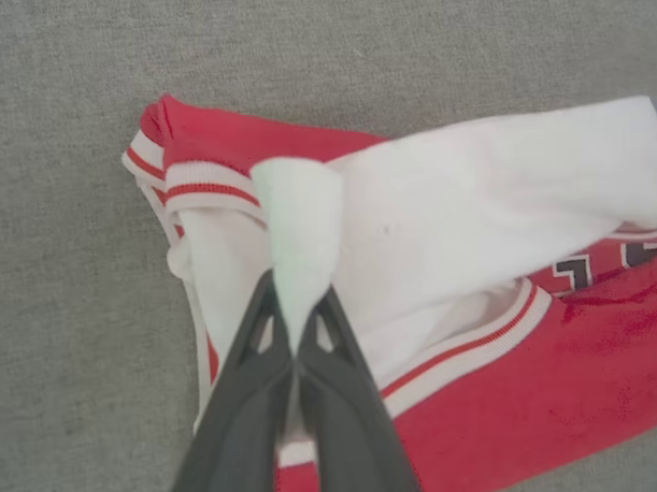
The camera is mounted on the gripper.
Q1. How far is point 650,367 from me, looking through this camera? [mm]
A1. 255 millimeters.

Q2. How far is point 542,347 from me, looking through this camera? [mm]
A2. 235 millimeters.

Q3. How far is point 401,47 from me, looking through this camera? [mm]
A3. 239 millimeters.

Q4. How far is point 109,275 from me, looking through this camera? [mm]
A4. 203 millimeters.

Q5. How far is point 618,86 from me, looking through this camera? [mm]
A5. 265 millimeters.

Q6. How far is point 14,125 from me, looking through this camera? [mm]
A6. 199 millimeters.

